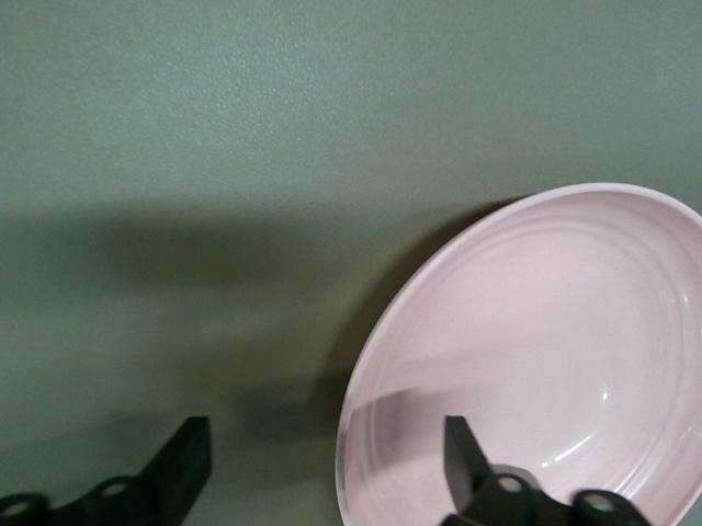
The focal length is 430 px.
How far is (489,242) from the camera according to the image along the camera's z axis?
0.539ft

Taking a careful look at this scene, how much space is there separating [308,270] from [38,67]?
0.328 feet

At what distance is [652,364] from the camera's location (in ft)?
0.680

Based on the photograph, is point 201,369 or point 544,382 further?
point 544,382

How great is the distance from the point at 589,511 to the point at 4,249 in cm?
17.3

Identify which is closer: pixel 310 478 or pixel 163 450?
pixel 163 450

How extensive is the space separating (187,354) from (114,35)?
103mm

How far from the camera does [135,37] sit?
12.5 cm

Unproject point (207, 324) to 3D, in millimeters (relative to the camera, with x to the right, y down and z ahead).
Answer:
(-51, 20, 149)

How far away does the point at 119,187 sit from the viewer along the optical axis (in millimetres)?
132

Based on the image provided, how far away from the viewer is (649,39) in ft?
0.573

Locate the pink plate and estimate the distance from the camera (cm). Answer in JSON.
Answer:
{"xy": [548, 351], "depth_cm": 19.0}

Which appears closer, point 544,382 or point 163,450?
point 163,450

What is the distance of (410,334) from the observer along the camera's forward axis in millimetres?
167

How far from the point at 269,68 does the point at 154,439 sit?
0.136m

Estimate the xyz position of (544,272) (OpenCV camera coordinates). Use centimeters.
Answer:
(8.1, 0.2, 18.0)

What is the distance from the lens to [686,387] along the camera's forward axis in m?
0.209

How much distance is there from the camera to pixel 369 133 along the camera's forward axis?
0.151 metres
